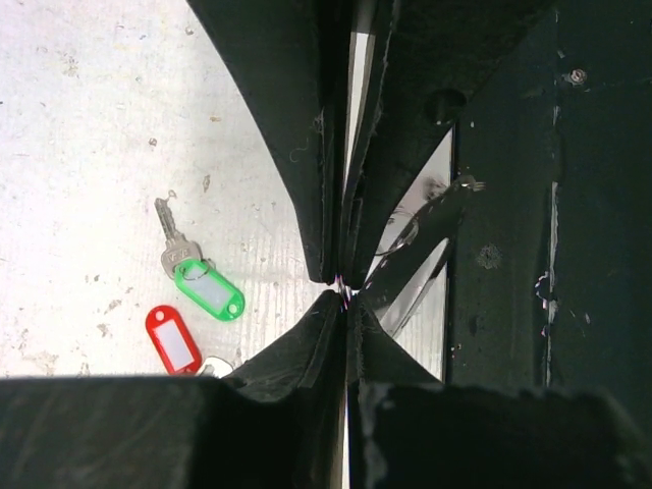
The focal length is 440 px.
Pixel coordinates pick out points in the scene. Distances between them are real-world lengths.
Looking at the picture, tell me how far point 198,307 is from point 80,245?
86 mm

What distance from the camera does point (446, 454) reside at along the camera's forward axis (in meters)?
0.029

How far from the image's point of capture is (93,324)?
0.951 ft

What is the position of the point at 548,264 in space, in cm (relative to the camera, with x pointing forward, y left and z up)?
(27.0, -14.2, -1.3)

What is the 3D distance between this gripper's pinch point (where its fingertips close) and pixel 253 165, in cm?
16.5

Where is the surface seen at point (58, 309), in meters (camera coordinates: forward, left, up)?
(0.292, 0.170, -0.041)

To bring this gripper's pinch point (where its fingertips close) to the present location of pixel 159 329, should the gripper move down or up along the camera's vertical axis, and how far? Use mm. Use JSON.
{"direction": "down", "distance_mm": 35}

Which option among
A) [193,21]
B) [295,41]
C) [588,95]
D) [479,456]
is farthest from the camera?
[193,21]

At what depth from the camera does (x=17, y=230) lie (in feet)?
0.979

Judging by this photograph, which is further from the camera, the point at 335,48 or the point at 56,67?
the point at 56,67

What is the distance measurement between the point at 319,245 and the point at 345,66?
0.055 meters

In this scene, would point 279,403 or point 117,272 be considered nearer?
point 279,403

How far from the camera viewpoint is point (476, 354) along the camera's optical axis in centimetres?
27.0

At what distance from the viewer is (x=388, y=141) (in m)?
0.091

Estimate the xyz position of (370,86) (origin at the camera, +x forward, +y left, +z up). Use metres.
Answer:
(0.082, -0.008, 0.030)

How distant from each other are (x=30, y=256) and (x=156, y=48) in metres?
0.158

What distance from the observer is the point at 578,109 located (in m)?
0.275

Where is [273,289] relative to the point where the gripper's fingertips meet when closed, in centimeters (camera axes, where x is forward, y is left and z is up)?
(13.4, 4.0, -1.0)

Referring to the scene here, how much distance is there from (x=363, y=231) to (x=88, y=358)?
0.245m

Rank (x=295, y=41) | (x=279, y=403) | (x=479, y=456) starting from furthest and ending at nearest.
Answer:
(x=295, y=41), (x=279, y=403), (x=479, y=456)

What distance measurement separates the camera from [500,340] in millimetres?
269

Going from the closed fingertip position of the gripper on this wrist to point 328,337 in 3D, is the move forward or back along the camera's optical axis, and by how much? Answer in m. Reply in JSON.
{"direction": "back", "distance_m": 0.047}

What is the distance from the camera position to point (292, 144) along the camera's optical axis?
0.097 meters

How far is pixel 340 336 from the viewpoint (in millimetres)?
123

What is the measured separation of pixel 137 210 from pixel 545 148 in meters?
0.267

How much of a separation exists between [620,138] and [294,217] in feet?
0.716

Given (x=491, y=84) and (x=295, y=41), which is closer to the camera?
(x=295, y=41)
